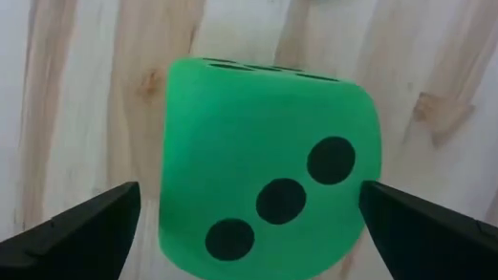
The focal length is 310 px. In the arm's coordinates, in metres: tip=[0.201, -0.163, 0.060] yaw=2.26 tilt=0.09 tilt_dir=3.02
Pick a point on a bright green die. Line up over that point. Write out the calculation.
Bright green die: pixel (272, 141)
Spot straight below the gripper: (252, 192)
Gap right in the picture ≈ 0.005 m
Gap up in the picture ≈ 0.020 m
Picture right, in the arm's axes = (cos(yaw), sin(yaw)) = (cos(2.26), sin(2.26)) = (-0.636, 0.772)
Picture up, in the arm's axes = (-sin(yaw), cos(yaw)) = (-0.772, -0.636)
Move = gap right × picture right + gap up × picture up = 0.005 × (-0.636, 0.772) + 0.020 × (-0.772, -0.636) = (-0.019, -0.009) m
Goal = tip + move = (0.201, -0.163) + (-0.019, -0.009) = (0.182, -0.172) m
Length of the move = √((-0.019)² + (-0.009)²) = 0.021 m
Already lined up (within 0.02 m)? 0.021 ≥ 0.02, so no
